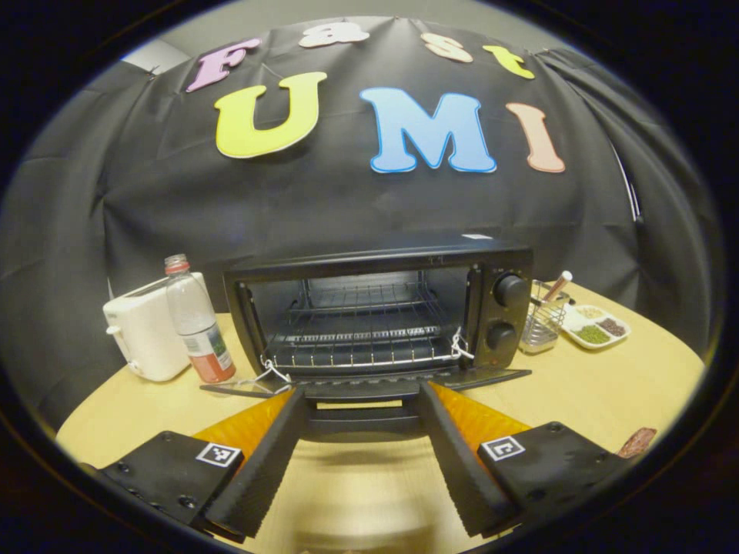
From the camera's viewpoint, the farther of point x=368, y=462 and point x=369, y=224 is point x=369, y=224.
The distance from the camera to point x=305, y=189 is 22.8 inches.
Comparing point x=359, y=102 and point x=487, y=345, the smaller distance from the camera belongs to point x=487, y=345.
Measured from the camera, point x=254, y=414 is 4.0 inches away.
